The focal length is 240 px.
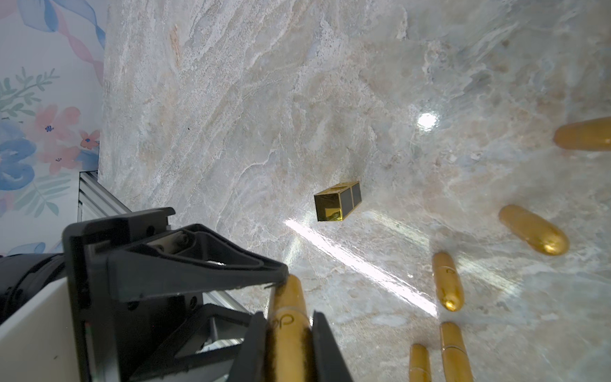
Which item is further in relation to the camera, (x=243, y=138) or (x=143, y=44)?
(x=143, y=44)

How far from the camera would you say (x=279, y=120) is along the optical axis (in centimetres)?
29.0

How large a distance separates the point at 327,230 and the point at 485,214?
0.151 meters

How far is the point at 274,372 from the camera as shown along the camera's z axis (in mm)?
69

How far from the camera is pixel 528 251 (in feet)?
0.692

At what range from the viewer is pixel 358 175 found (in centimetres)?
26.0

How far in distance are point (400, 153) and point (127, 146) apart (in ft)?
1.565

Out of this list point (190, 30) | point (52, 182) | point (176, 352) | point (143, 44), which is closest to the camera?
point (176, 352)

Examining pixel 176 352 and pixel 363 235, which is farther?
pixel 363 235

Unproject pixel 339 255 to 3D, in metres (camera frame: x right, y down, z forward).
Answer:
(0.039, 0.072, 0.282)

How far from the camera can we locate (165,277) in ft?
0.336

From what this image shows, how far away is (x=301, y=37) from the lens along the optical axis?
0.264 meters

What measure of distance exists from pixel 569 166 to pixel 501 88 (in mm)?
74

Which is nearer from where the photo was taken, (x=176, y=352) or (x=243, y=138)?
(x=176, y=352)

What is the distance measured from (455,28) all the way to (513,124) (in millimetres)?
90

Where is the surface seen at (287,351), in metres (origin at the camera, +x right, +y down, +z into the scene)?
(-0.006, 0.047, 0.074)

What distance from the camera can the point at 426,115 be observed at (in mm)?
226

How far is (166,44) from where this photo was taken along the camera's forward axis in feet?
1.155

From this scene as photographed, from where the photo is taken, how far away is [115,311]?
0.336 ft

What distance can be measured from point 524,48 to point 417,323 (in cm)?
24.8

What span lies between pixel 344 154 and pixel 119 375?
235 millimetres

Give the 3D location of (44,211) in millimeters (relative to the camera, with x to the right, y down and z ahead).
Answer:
(-586, 43, 492)

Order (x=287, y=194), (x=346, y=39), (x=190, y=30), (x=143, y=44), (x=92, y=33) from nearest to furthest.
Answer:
(x=346, y=39) → (x=287, y=194) → (x=190, y=30) → (x=143, y=44) → (x=92, y=33)
